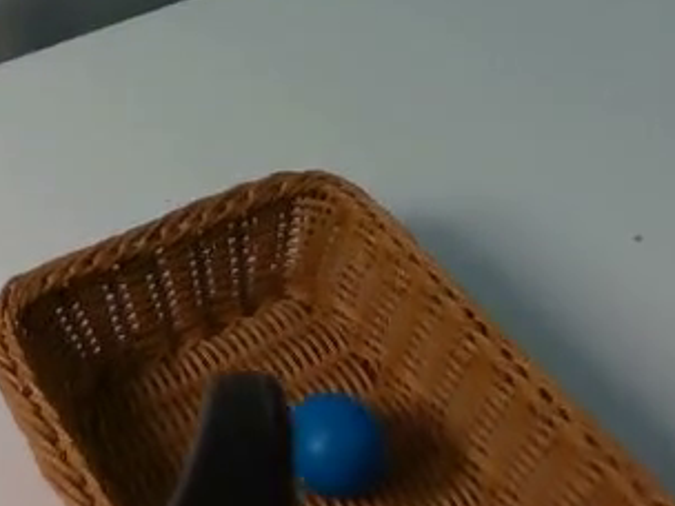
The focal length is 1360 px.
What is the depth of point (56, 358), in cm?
60.9
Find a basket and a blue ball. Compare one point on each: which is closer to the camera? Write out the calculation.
Basket: at (287, 278), depth ≈ 66.5 cm
Blue ball: at (336, 438), depth ≈ 56.3 cm
Depths: 56.3 < 66.5
Closer: blue ball
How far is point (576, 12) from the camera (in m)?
0.866
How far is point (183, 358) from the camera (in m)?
0.636
